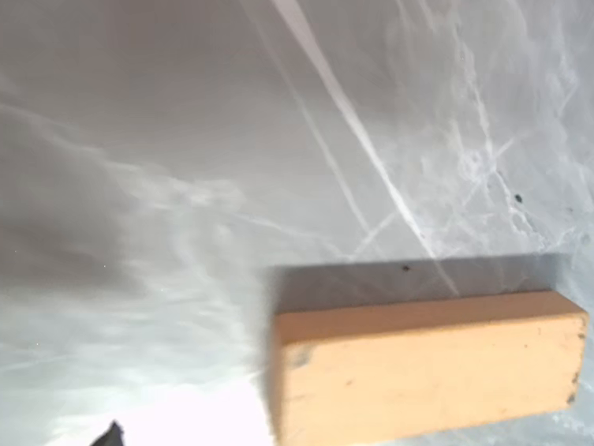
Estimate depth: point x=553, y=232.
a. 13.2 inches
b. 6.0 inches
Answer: b
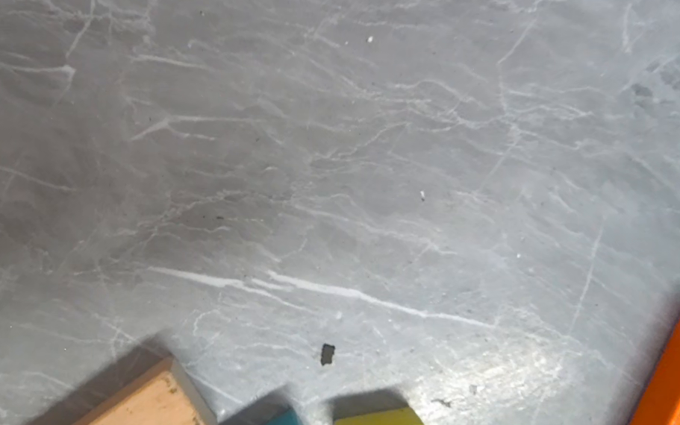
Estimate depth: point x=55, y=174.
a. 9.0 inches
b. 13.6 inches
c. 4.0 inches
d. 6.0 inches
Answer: d
